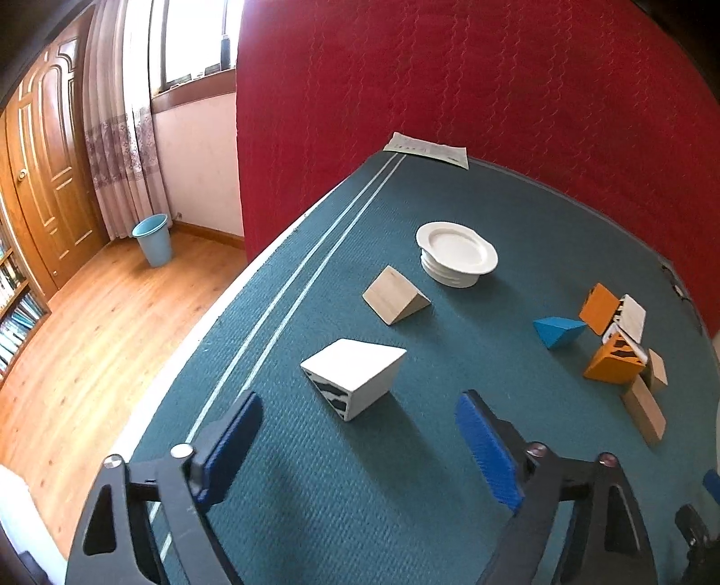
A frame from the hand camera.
[request] Which way, right or left in the image, would the blue wedge at pixel (558, 330) be shoved if the wooden wedge at pixel (393, 301) were pushed straight into it?
[reply] Right
[request] If the arm was aimed at the white wedge at pixel (355, 375) but stopped at the blue wedge at pixel (558, 330), on which side of its target did it miss, right or left?
[reply] Right
[request] Would it be accurate to say the wooden wedge at pixel (393, 301) is farther from the camera than the white wedge at pixel (355, 375)?
[reply] Yes
[request] Relative to the wooden wedge at pixel (393, 301), does the white wedge at pixel (355, 375) belong to the foreground or the background of the shot?
[reply] The foreground
